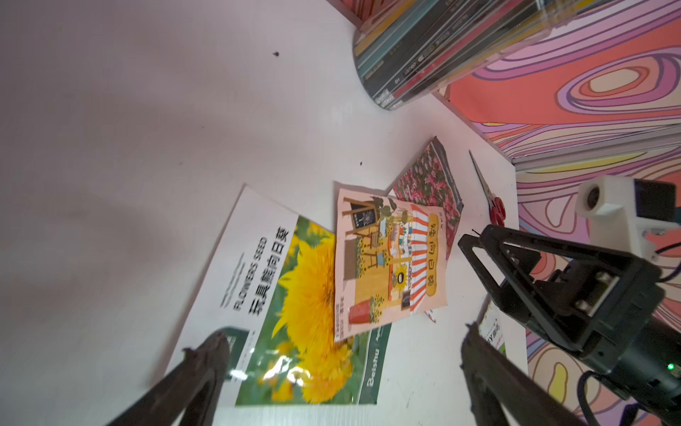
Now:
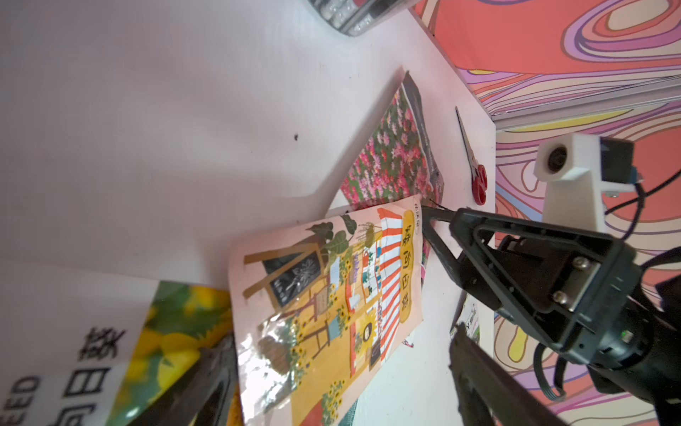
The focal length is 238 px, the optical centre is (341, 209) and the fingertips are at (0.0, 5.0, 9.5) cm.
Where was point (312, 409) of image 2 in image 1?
[365, 300]
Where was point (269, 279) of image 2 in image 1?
[352, 212]
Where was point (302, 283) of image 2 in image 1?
[366, 221]
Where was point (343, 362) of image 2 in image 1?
[384, 285]
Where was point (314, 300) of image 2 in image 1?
[370, 236]
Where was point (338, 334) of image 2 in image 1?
[382, 264]
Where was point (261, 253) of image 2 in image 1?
[350, 199]
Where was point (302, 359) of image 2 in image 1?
[362, 263]
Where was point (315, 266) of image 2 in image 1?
[373, 216]
